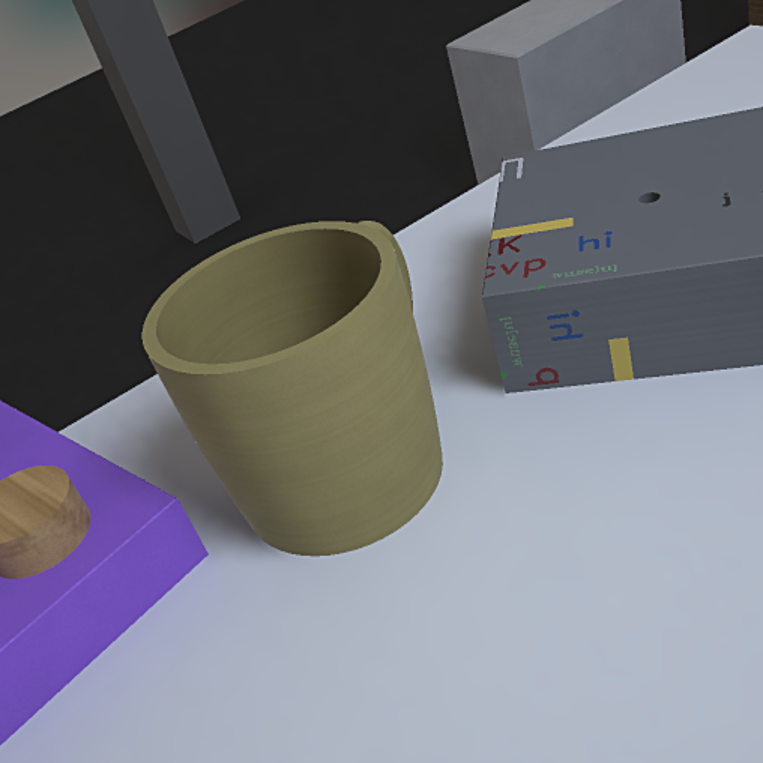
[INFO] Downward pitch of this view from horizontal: 35 degrees
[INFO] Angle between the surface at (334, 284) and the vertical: 1 degree
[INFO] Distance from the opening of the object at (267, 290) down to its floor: 7.5 cm
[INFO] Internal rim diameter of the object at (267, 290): 7.0 cm
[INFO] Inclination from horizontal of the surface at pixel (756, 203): 0 degrees
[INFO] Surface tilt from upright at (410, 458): 5 degrees
